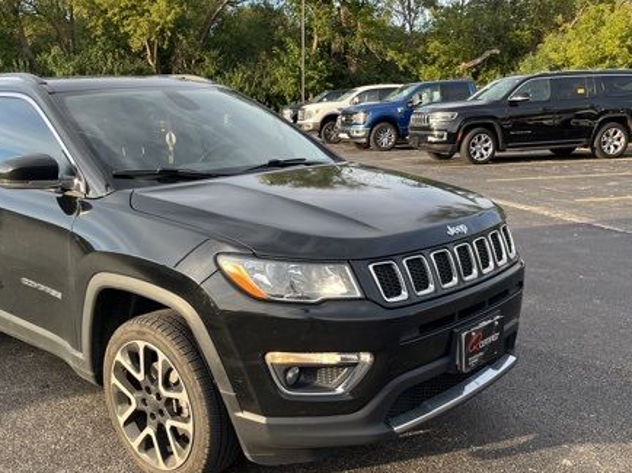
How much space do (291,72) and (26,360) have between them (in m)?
33.6

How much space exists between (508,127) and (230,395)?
14317 mm

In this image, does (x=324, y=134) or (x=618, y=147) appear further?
(x=324, y=134)

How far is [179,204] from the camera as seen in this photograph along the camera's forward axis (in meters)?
2.97

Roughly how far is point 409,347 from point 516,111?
14094 mm

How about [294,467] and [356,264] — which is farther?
[294,467]

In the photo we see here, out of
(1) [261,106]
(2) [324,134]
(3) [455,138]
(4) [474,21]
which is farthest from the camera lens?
(4) [474,21]

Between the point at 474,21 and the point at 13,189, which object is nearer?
the point at 13,189

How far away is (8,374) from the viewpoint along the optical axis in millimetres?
4221

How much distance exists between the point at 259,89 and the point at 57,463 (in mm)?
34492

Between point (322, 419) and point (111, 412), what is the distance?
1.13 meters

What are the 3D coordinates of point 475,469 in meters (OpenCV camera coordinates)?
(0.70, 1.03, 3.19)

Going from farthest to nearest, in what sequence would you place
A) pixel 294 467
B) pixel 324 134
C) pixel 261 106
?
pixel 324 134
pixel 261 106
pixel 294 467

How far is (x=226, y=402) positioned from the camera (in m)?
2.72

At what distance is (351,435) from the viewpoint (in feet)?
8.71

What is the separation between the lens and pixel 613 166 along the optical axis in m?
15.6

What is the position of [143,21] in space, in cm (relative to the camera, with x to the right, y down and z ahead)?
(-838, -1043, 3519)

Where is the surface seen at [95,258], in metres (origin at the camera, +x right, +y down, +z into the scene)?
(-0.95, 0.09, 3.07)

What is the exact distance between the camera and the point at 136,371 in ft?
10.0

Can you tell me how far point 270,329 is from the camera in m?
2.59

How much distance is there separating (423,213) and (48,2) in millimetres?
38788

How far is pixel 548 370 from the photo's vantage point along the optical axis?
434 centimetres

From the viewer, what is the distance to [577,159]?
17.3 m
